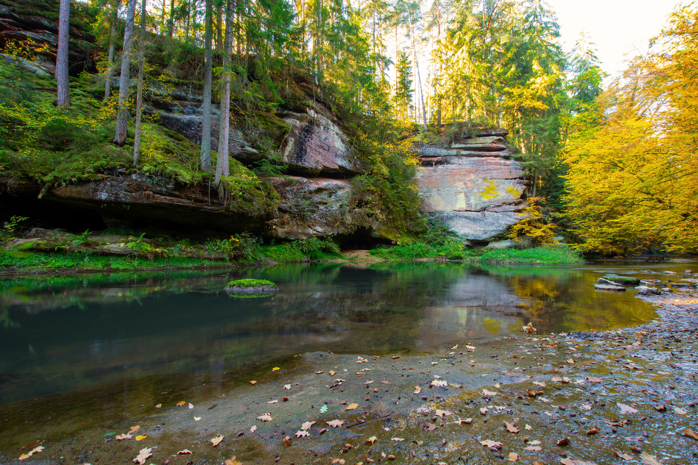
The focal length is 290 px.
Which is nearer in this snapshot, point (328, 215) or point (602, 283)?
point (602, 283)

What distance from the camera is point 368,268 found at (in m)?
17.5

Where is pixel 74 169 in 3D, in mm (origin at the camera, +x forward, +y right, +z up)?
(11820, -11076, 2532)

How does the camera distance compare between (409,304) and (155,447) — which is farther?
(409,304)

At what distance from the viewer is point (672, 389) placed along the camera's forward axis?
9.64ft

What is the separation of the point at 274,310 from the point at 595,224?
23.8 meters

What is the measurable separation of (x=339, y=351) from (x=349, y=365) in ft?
2.03

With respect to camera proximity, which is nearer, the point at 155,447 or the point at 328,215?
the point at 155,447

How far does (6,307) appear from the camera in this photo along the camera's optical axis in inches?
252

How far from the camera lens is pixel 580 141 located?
22.2 m

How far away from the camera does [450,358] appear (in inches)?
159

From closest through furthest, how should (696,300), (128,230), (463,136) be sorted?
1. (696,300)
2. (128,230)
3. (463,136)

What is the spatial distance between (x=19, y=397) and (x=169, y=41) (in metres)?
14.7

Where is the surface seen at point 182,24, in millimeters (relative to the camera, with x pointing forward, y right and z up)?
(13719, -7786, 9765)

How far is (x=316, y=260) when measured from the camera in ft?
67.9

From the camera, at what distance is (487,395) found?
291 cm

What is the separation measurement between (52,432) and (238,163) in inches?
615

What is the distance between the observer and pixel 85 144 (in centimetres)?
1278

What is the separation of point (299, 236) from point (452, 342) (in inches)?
628

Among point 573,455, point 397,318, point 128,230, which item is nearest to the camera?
point 573,455

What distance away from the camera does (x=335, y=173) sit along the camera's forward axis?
23.0 m

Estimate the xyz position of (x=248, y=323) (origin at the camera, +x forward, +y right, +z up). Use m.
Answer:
(5.89, -2.02, -1.83)

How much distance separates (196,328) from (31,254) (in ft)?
35.8
